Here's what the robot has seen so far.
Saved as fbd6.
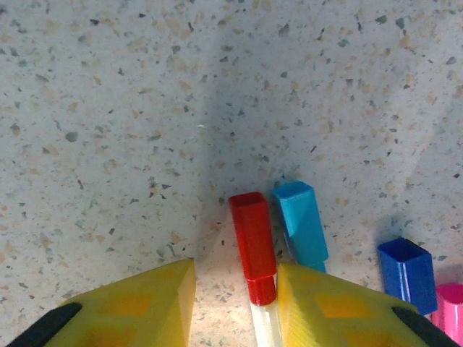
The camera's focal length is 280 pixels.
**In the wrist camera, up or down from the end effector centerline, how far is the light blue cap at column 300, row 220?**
About 2.2cm up.

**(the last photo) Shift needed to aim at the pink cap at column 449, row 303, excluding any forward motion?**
7.7cm right and 1.5cm down should do it.

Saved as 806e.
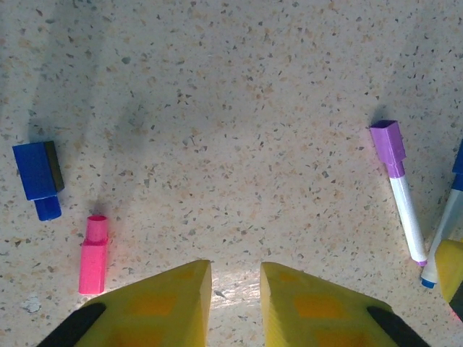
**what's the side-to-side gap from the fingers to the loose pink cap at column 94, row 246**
Just about 6.3cm left.

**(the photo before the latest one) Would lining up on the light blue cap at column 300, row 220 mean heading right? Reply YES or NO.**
YES.

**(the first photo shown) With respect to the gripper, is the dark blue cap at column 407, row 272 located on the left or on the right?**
My answer: right.

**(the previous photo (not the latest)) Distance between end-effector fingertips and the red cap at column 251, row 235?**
It's 1.9cm.

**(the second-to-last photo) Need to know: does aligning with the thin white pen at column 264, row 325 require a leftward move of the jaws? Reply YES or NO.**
NO.

